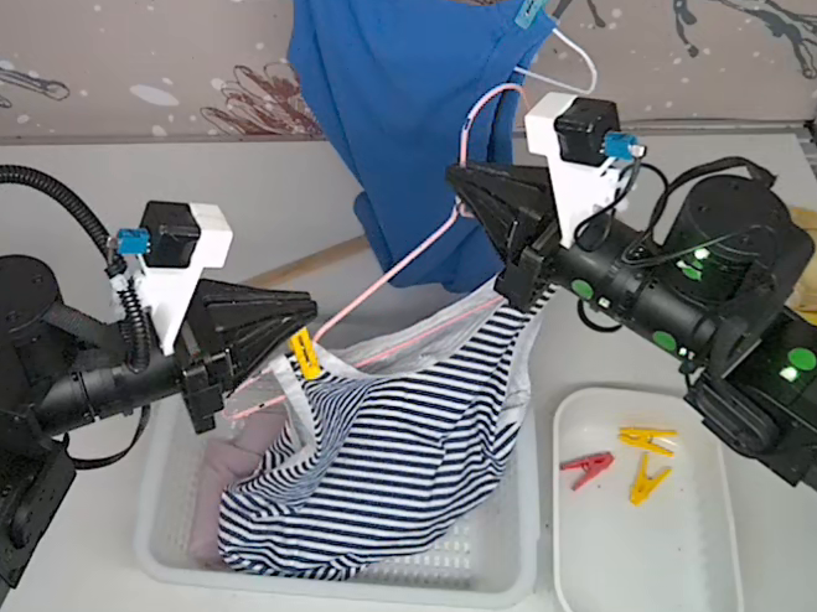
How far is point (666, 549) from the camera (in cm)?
88.5
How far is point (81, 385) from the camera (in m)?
0.548
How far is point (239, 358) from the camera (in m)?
0.605
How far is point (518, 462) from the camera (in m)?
0.833
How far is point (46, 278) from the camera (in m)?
0.506
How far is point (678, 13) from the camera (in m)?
1.178
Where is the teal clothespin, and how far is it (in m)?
(537, 3), 0.717 m
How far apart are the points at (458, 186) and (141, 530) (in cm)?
42.6
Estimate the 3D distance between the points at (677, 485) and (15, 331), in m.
0.703
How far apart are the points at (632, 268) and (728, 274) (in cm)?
7.5
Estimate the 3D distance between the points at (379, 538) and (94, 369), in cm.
36.2
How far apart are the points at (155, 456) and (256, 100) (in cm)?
55.9
